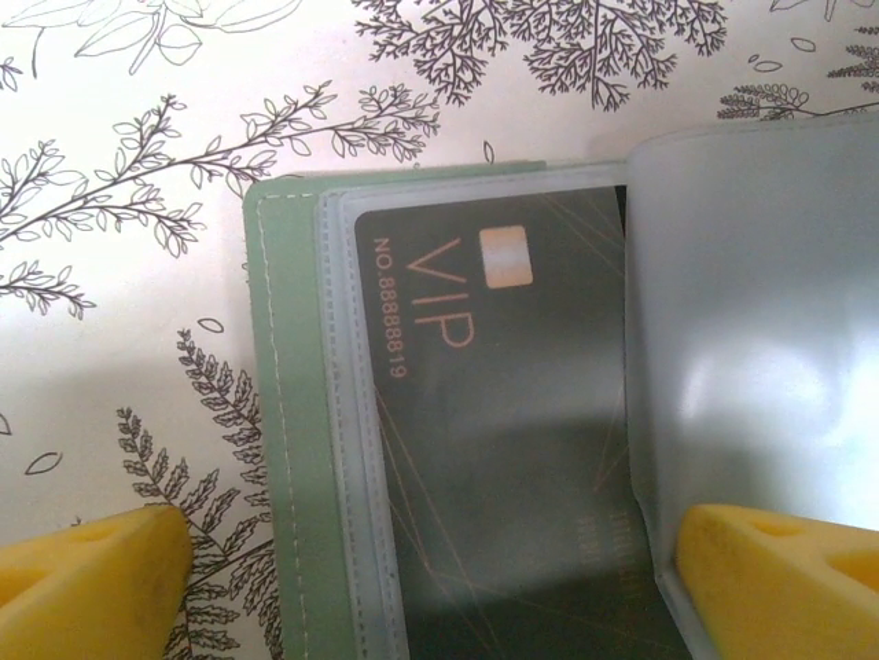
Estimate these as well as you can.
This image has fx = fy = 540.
finger-to-black card near (492, 296) gap - 4.1 centimetres
